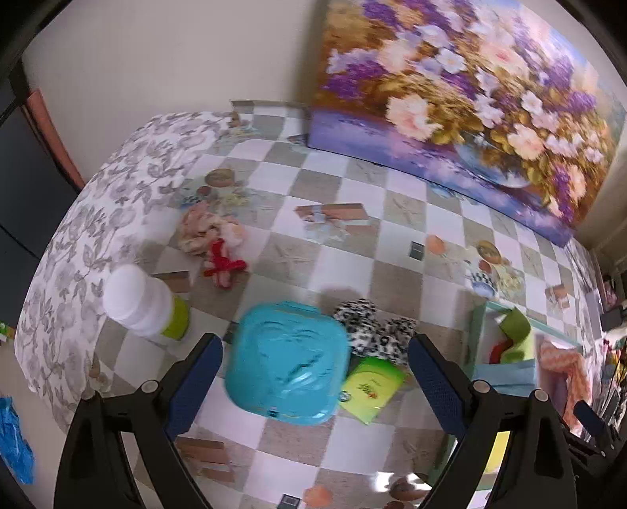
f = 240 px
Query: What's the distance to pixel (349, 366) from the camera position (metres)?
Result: about 0.218 metres
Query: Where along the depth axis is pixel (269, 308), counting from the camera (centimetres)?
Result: about 17.1 centimetres
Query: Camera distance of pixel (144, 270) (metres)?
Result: about 0.268 metres
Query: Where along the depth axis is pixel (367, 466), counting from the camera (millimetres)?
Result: about 173 millimetres
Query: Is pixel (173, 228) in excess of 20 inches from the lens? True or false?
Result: false
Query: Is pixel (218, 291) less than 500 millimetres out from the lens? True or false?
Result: true
